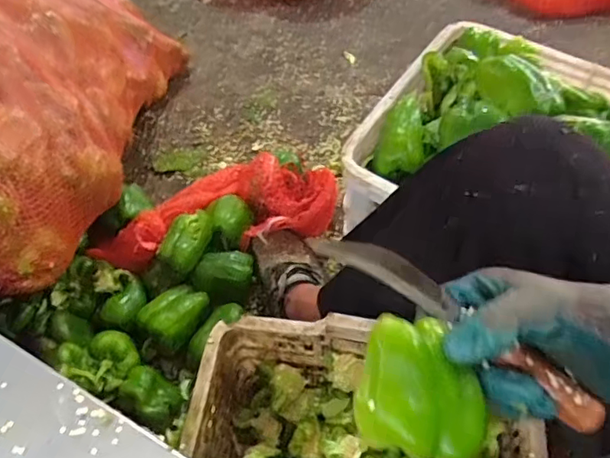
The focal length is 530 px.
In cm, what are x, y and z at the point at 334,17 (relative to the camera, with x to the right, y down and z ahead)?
(7.4, -52.6, 130.7)

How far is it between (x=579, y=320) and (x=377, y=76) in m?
0.948

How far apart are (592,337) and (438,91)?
0.533 meters

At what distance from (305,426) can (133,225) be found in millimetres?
419

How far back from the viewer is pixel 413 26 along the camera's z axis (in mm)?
1268

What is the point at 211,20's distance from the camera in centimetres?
129.8

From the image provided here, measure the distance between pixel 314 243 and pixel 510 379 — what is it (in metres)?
0.594

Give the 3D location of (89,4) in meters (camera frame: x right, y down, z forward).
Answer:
(-0.392, -0.408, 0.954)

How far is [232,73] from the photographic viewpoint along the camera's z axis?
3.858 ft

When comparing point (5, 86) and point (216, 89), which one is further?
point (216, 89)

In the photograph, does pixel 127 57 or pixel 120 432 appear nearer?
pixel 120 432

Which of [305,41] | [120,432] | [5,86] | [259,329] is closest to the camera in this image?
[120,432]

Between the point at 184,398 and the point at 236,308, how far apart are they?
156mm

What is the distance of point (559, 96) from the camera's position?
660 mm

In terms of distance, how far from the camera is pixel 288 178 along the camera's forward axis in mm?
889

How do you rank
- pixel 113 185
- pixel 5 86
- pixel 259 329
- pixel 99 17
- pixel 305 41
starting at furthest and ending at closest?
pixel 305 41
pixel 99 17
pixel 113 185
pixel 5 86
pixel 259 329

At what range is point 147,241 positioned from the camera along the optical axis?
820 mm

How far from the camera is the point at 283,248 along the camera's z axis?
87.9 centimetres

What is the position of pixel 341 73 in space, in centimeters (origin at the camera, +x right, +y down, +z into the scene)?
(8.1, -34.3, 115.8)

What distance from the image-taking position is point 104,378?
0.757m

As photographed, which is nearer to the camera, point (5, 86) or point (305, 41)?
point (5, 86)

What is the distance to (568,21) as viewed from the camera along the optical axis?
1.265m

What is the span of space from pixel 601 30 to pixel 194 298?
1135 mm
